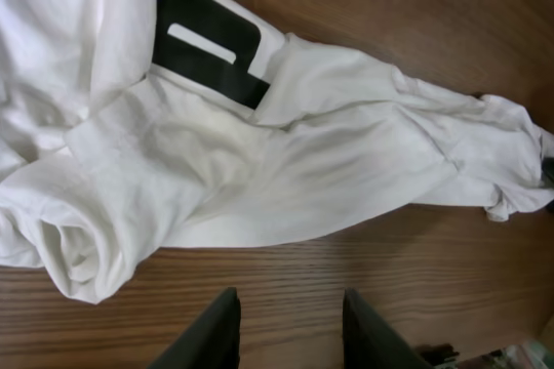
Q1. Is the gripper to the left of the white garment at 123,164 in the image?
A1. Nope.

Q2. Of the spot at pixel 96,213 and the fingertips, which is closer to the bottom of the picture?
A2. The fingertips.

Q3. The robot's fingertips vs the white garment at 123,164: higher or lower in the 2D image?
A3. Lower.

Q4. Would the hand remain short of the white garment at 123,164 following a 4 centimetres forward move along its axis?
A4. Yep.

